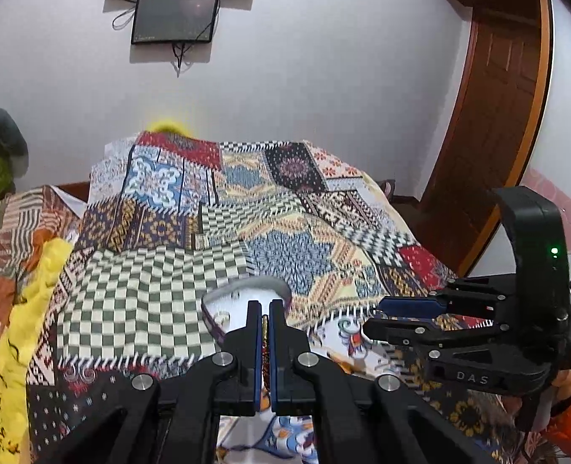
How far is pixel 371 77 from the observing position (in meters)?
1.39

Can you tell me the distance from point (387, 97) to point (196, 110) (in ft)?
4.08

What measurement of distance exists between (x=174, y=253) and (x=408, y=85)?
1883 mm

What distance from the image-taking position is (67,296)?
0.25 m

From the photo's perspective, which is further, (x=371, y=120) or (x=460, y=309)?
(x=371, y=120)

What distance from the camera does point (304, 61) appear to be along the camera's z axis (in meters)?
1.22

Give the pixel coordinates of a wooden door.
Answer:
(490, 140)

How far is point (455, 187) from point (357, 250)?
1849 mm

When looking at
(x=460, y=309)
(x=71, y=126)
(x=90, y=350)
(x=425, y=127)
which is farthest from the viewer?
(x=425, y=127)

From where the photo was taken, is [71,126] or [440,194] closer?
[71,126]

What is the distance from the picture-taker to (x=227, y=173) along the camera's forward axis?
0.67 metres

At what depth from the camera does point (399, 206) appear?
211.1cm

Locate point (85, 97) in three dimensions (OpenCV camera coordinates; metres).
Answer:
(-0.994, -0.706, 0.886)

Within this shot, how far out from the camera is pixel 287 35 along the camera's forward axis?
1093mm

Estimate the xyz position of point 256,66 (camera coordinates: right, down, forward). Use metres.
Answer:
(-0.139, -0.873, 1.157)

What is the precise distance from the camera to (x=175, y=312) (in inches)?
10.69

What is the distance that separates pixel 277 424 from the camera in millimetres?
173

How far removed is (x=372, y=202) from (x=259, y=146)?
400 millimetres
